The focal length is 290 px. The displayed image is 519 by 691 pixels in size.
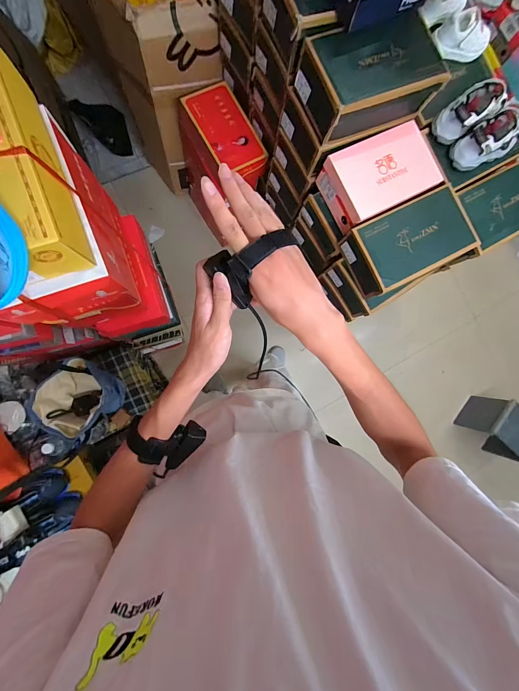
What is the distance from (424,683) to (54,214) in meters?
0.57

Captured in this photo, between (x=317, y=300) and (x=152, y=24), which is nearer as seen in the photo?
(x=317, y=300)

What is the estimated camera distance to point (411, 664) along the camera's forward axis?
0.17 meters

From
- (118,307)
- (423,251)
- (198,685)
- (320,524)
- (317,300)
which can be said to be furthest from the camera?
(423,251)

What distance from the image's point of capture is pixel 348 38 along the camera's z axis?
655 millimetres

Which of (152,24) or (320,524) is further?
(152,24)

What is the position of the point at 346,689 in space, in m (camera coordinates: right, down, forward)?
(0.047, 0.185, 0.154)

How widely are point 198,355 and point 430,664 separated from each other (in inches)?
11.84

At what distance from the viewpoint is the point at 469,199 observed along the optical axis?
80.7cm

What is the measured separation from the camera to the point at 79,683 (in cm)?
17.8

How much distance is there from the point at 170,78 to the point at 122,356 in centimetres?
102.4

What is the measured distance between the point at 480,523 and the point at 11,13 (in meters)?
2.17

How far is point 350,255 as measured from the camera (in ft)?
2.70

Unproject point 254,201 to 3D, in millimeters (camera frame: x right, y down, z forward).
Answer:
(-5, -155, 309)

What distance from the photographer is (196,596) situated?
0.706ft

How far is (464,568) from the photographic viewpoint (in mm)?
213

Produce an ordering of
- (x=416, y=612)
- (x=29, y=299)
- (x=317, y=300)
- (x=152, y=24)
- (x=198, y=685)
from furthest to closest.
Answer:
(x=152, y=24) → (x=29, y=299) → (x=317, y=300) → (x=416, y=612) → (x=198, y=685)

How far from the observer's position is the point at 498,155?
833mm

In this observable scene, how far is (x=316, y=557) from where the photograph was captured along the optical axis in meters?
0.23

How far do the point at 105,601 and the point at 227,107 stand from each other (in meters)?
1.33

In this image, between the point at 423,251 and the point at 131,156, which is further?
the point at 131,156

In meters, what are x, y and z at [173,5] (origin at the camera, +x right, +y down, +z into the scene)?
(-0.260, -1.026, 0.862)

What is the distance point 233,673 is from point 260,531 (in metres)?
0.09
